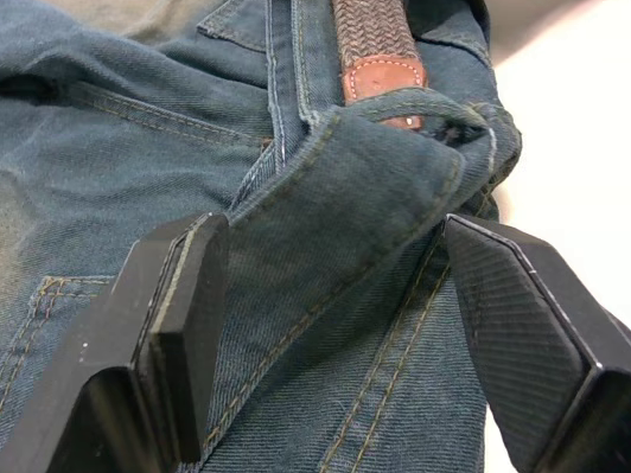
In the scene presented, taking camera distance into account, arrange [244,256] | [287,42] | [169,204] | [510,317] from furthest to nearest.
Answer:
[287,42] > [169,204] > [244,256] > [510,317]

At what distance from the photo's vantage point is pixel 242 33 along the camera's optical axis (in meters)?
0.261

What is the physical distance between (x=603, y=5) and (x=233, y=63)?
0.215 meters

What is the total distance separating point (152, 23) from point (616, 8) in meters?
0.271

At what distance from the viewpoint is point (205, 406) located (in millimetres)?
70

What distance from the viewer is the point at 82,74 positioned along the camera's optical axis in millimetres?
235

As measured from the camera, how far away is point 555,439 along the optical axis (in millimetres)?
64

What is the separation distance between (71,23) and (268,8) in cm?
11.1

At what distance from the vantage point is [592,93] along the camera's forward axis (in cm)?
22.4

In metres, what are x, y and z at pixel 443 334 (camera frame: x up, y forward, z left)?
(-0.031, 0.150, -0.040)

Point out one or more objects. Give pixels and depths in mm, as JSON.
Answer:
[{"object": "folded waistband ridge", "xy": [352, 198], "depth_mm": 134}, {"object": "dark-brown braided belt", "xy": [370, 21], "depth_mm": 211}]

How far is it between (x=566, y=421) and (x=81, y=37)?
27.0cm

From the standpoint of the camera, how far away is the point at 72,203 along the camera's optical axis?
0.192 meters

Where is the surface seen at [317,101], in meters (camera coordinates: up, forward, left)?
(0.055, 0.191, -0.001)

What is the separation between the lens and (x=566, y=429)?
0.063 metres

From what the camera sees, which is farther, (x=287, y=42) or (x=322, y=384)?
(x=287, y=42)

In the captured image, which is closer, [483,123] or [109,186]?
[483,123]

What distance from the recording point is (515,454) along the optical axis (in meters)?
0.073
